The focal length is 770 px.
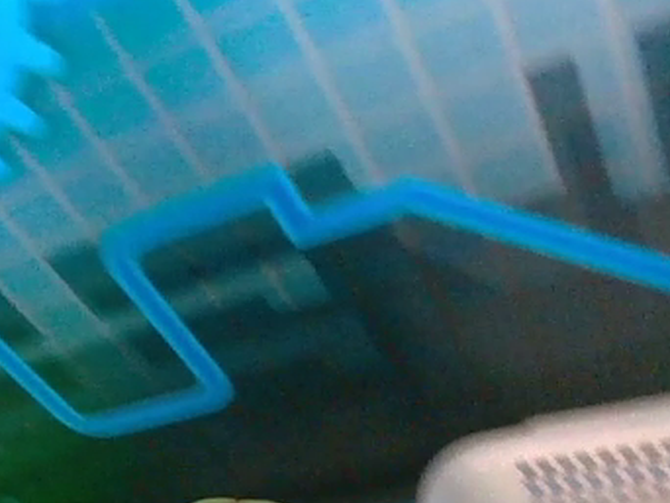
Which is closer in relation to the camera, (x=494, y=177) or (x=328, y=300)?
(x=494, y=177)

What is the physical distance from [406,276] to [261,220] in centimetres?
8.3

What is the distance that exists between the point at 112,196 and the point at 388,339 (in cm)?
17.6

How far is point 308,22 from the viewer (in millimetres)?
317

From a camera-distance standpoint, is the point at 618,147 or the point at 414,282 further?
the point at 414,282

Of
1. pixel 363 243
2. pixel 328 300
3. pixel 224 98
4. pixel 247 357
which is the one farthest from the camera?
pixel 247 357

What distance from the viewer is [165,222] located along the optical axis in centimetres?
38.9

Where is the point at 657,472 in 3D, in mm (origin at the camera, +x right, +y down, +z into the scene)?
(166, 115, 421)

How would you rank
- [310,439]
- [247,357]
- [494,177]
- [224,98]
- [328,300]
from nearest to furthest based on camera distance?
[224,98]
[494,177]
[328,300]
[247,357]
[310,439]

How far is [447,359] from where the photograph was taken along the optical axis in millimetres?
457

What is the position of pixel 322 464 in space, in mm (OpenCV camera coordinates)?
(-10, 147, 532)

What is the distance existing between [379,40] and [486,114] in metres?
0.060

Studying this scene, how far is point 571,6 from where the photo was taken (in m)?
0.314

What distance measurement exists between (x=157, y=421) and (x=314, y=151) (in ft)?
0.796

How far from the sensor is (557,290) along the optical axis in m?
0.419

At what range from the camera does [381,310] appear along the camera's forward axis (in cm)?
43.0

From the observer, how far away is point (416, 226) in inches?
15.35

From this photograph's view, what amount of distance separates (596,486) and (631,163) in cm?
18.0

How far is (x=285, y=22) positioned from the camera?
0.317 meters

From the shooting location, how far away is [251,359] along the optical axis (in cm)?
46.1

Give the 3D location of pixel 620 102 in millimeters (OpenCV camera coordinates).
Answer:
(119, -63, 342)

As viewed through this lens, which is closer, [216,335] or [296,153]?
[296,153]

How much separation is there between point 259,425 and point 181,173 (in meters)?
0.207
